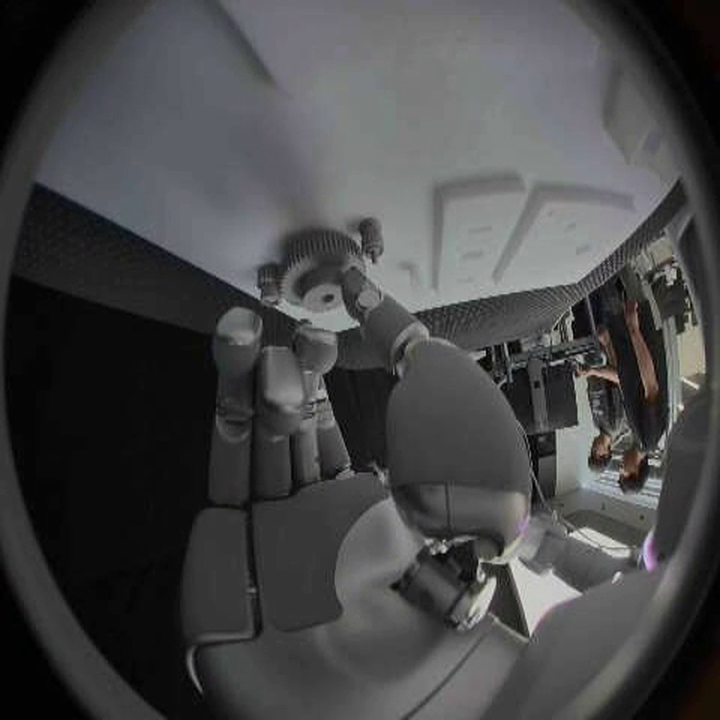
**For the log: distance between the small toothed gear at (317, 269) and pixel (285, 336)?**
18.8 centimetres

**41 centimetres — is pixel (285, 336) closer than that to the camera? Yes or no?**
Yes

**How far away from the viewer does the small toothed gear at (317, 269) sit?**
11.7 centimetres

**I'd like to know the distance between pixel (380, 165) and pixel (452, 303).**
20.1 centimetres

